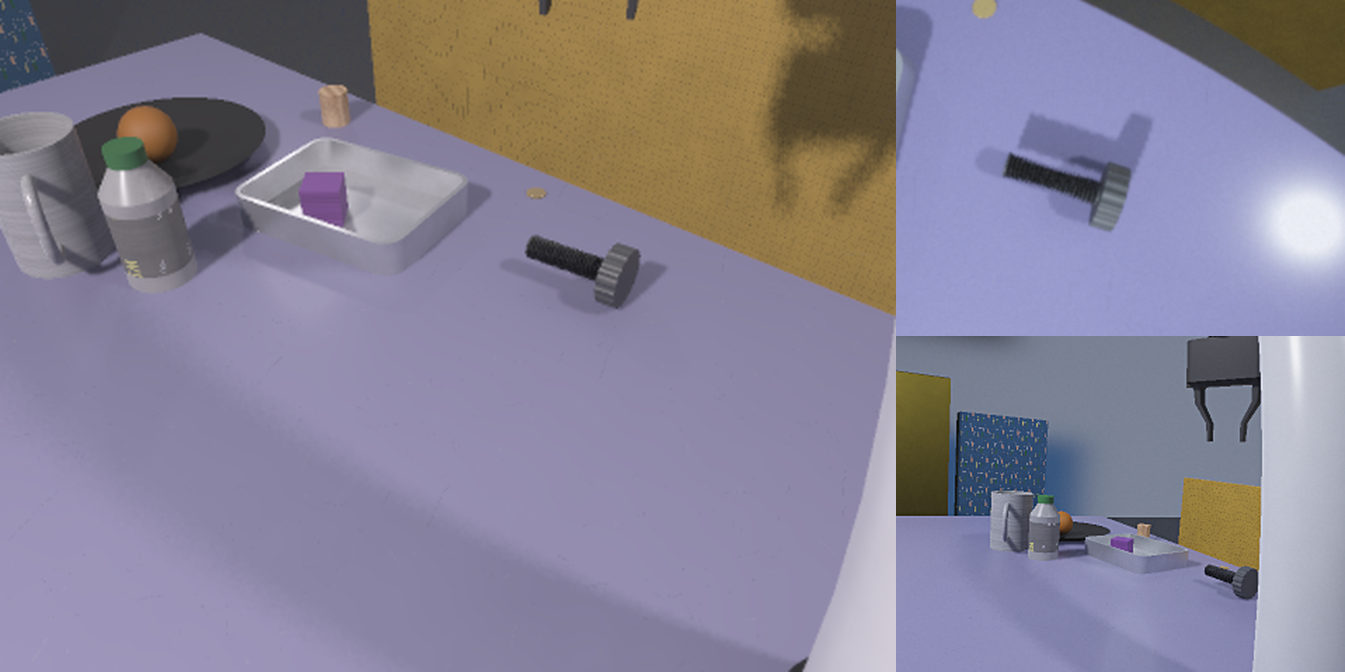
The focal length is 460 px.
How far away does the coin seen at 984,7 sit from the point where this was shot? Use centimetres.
~33.4 cm.
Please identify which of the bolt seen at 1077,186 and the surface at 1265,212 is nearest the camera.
The bolt seen at 1077,186.
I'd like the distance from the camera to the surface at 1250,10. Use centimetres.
~87.7 cm.
